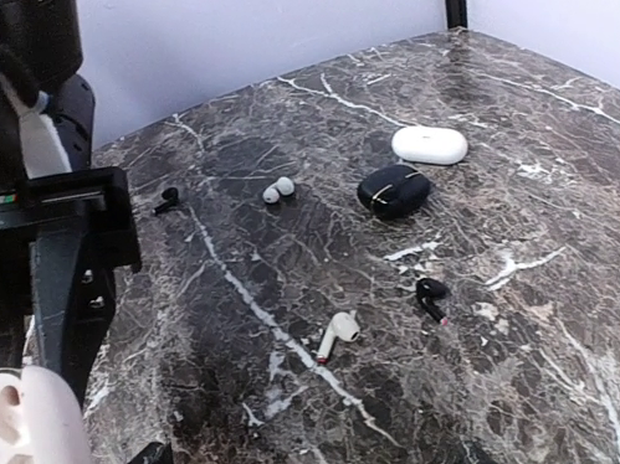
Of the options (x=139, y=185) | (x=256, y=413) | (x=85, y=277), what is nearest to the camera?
(x=85, y=277)

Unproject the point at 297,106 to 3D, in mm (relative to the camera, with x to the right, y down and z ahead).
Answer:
(-15, -155, 508)

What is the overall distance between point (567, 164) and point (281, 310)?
0.908ft

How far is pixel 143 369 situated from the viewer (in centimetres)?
25.6

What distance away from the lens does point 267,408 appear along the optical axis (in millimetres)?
221

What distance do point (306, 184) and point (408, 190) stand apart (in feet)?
0.334

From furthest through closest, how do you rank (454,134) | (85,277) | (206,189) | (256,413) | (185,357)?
(206,189) → (454,134) → (185,357) → (256,413) → (85,277)

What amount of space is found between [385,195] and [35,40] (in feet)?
0.802

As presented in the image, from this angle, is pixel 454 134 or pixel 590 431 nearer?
pixel 590 431

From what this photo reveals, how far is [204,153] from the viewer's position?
0.464 metres

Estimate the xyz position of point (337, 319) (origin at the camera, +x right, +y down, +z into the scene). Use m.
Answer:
(0.016, 0.050, 0.242)

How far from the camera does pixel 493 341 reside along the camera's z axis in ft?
0.731

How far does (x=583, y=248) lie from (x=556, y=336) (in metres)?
0.081

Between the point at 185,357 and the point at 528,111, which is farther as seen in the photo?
the point at 528,111

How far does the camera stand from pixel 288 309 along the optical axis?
27.2cm

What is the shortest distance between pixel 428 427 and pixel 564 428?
0.073 m

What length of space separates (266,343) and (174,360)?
0.205ft

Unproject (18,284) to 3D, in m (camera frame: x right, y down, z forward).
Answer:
(-0.131, 0.022, 0.160)

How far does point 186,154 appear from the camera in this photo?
0.473 meters

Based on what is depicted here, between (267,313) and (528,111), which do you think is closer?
(267,313)

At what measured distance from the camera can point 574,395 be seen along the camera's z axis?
0.185 metres

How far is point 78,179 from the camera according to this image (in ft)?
0.509

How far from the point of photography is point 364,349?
23.9 cm
